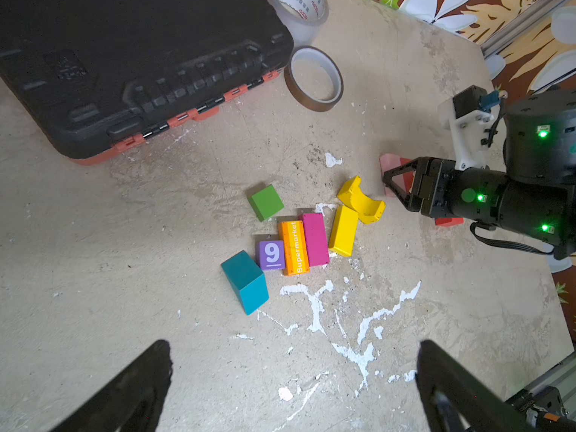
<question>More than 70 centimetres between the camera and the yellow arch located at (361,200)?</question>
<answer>No</answer>
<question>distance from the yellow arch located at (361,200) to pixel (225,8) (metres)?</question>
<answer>0.266 metres</answer>
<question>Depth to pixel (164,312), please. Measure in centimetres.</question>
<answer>24.4 centimetres</answer>
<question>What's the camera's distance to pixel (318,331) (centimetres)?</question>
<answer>30.1 centimetres</answer>
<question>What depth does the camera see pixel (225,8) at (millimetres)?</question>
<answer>274 millimetres</answer>
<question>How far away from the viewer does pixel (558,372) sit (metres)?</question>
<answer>0.473 metres</answer>
